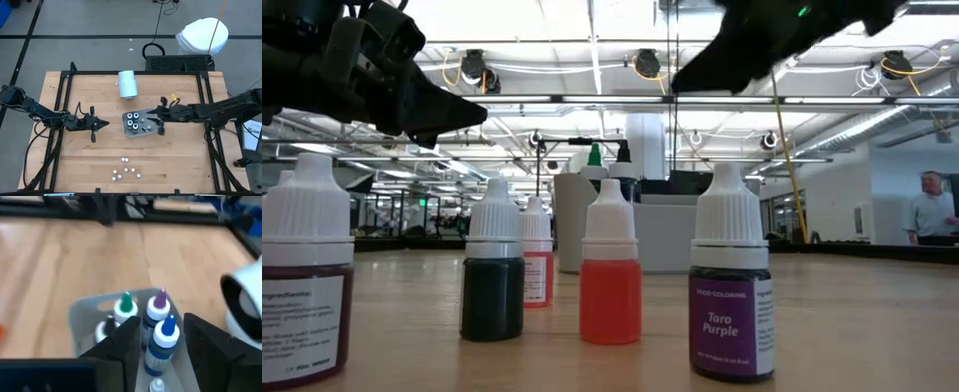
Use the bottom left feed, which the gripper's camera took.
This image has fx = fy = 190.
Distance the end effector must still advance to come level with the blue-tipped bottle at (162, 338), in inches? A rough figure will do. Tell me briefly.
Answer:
3in.
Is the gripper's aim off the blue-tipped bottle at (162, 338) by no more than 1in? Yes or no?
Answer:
No
